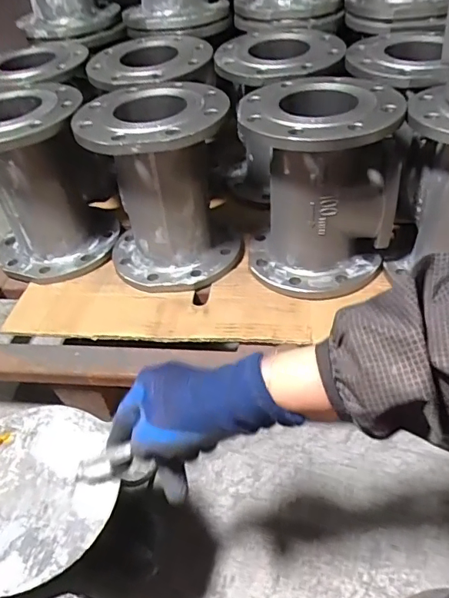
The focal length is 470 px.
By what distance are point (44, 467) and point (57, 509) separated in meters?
0.044

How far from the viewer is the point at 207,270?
0.742 meters

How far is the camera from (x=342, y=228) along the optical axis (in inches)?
26.81

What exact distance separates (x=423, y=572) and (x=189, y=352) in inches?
15.23

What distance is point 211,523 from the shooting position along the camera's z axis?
0.620 metres

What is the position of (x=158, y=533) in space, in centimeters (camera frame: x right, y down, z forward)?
(-7.7, 27.6, 55.8)

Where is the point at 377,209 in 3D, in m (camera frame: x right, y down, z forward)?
(0.211, -0.124, 0.656)

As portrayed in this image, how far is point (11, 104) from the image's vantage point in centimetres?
72.5

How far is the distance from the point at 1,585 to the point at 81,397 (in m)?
0.350

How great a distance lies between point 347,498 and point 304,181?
426mm

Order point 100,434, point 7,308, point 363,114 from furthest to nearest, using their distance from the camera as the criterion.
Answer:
point 7,308 > point 363,114 > point 100,434

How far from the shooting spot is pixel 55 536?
1.271ft

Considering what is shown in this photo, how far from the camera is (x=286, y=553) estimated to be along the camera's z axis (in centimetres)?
58.7

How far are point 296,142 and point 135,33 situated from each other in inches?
21.25

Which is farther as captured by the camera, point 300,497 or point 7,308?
point 7,308

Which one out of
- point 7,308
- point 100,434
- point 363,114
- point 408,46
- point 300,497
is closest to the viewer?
point 100,434

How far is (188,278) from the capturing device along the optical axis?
28.93 inches

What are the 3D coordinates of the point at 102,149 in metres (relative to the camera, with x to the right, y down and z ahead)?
(-0.149, -0.183, 0.582)

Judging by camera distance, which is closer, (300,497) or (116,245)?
(300,497)

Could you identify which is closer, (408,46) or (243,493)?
(243,493)

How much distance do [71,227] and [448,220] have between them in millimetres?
570

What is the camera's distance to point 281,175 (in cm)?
64.8

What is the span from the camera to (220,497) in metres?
0.644
